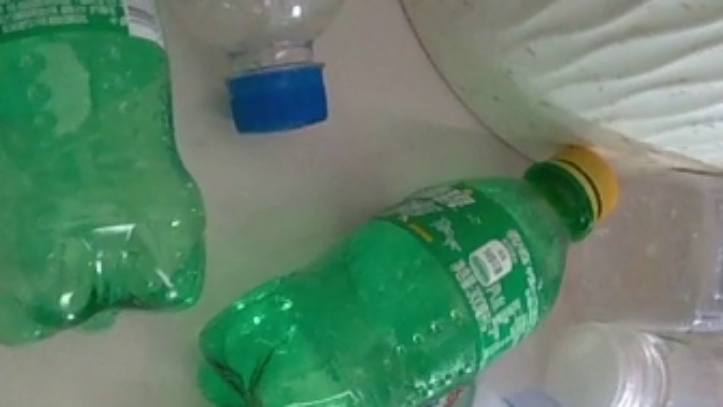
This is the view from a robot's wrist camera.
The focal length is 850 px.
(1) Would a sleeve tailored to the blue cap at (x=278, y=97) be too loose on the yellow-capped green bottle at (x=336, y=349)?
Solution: No
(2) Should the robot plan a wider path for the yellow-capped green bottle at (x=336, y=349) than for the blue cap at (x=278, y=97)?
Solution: Yes
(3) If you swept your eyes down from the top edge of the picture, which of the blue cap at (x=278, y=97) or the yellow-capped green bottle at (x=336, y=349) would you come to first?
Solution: The blue cap
